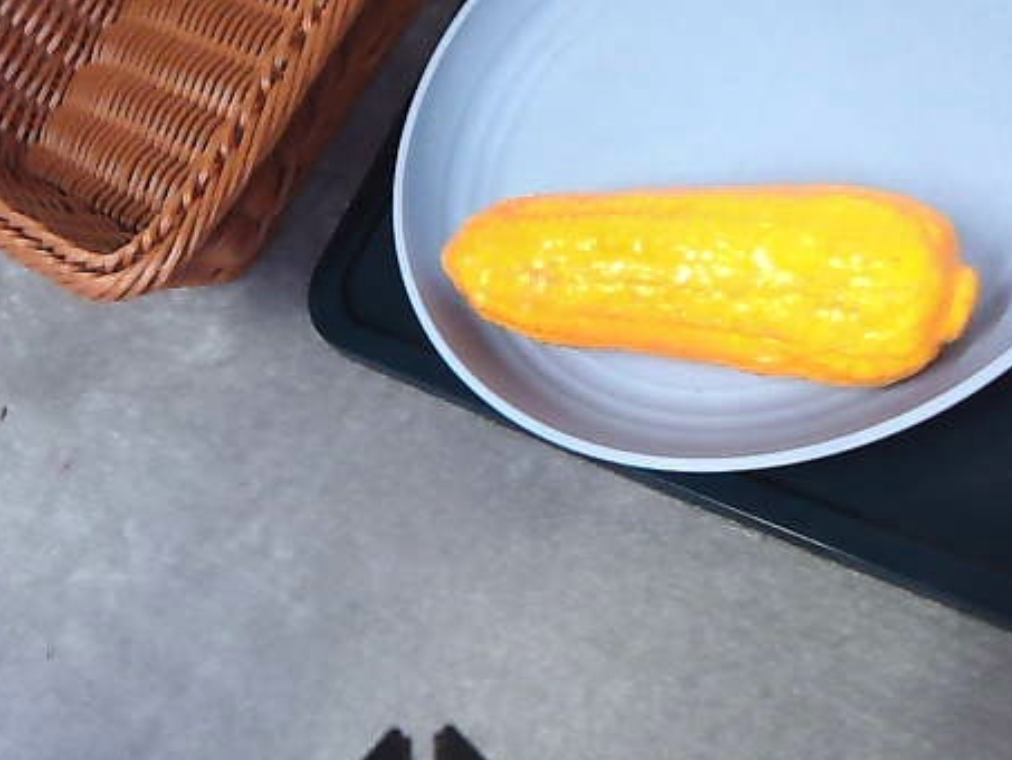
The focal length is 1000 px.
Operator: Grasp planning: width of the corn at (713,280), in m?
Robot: Roughly 0.042 meters
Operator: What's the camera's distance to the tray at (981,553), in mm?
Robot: Roughly 240 millimeters
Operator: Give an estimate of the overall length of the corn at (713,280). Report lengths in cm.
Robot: Roughly 13.1 centimeters
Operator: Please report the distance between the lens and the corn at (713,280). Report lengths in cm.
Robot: Roughly 24.4 centimeters
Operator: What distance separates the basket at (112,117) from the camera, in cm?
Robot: Roughly 40.3 centimeters
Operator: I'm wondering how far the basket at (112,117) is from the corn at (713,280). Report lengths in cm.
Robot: Roughly 27.0 centimeters
